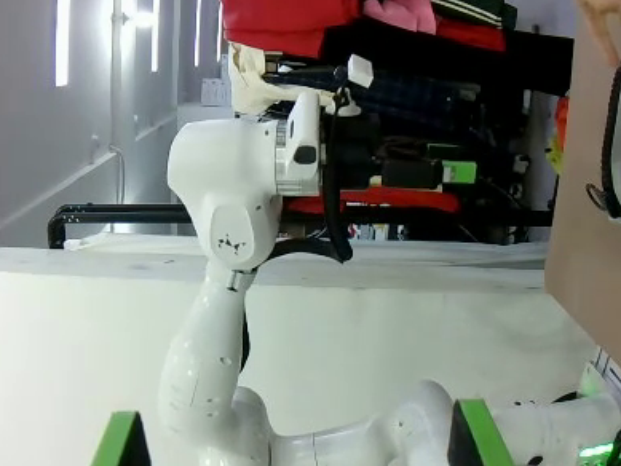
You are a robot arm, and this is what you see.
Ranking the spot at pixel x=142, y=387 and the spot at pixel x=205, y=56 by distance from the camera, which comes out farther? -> the spot at pixel x=205, y=56
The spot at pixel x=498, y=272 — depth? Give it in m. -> 2.09 m
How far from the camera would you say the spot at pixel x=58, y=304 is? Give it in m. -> 1.85 m
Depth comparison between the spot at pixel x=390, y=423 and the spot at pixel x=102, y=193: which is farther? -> the spot at pixel x=102, y=193
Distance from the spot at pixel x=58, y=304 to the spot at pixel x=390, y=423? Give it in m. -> 1.39 m
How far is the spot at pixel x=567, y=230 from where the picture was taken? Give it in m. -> 0.90 m
